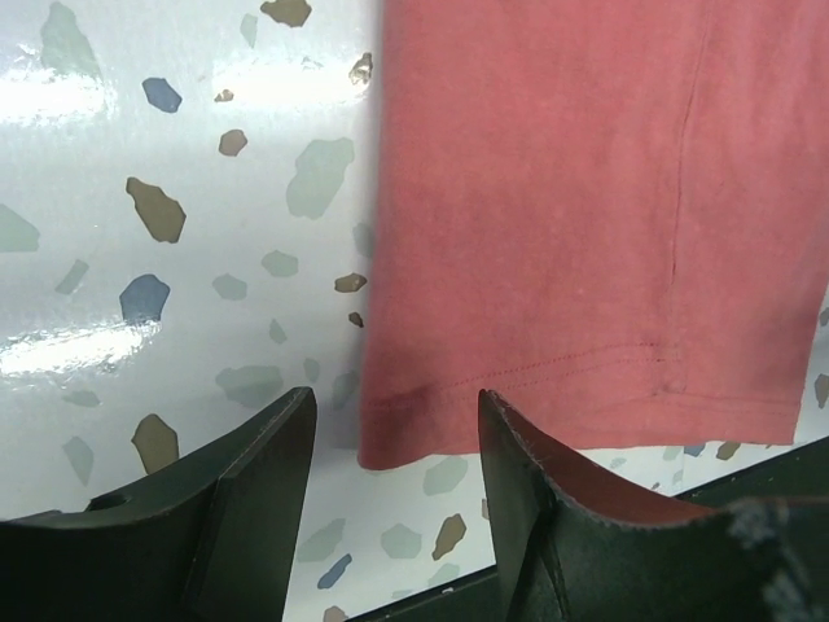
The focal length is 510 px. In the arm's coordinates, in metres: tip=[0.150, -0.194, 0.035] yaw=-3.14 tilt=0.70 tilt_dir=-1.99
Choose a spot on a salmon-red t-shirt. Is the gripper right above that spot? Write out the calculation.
Salmon-red t-shirt: pixel (602, 219)
Where the gripper would land: (375, 375)
Gap right in the image: about 0.091 m
Gap up in the image: about 0.051 m
Image right, in the arm's axes = (cos(yaw), sin(yaw)) = (cos(-3.14), sin(-3.14)) = (-1.000, -0.002)
Image up, in the arm's axes = (-sin(yaw), cos(yaw)) = (0.002, -1.000)
Move = gap right * image right + gap up * image up = 0.091 * (-1.000, -0.002) + 0.051 * (0.002, -1.000) = (-0.091, -0.051) m
Target = tip + move = (0.150, -0.194) + (-0.091, -0.051) = (0.059, -0.245) m
Length of the move = sqrt((-0.091)^2 + (-0.051)^2) = 0.104 m
Lined up (within 0.02 m)? 0.104 >= 0.02, so no
